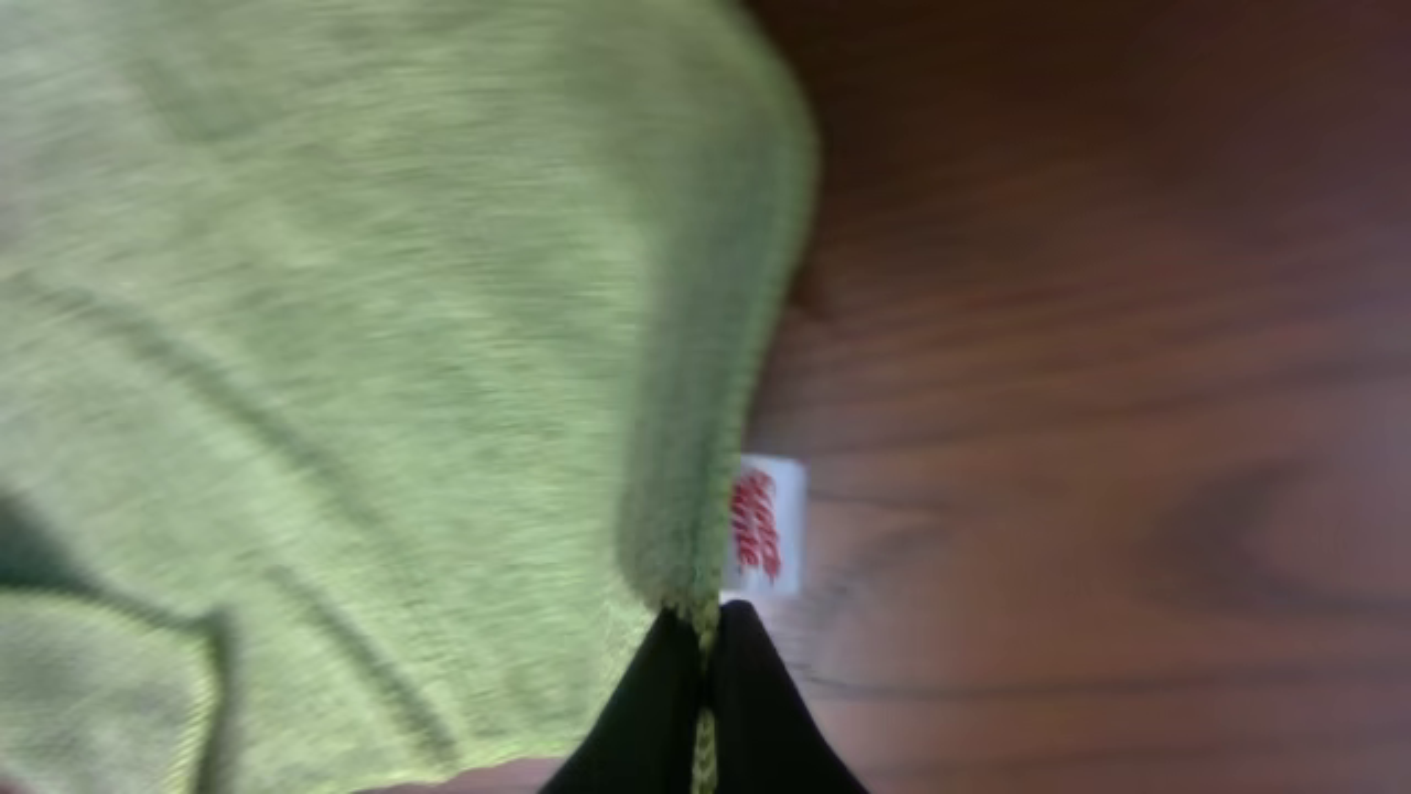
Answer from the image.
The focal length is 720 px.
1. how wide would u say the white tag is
around 0.7 inches
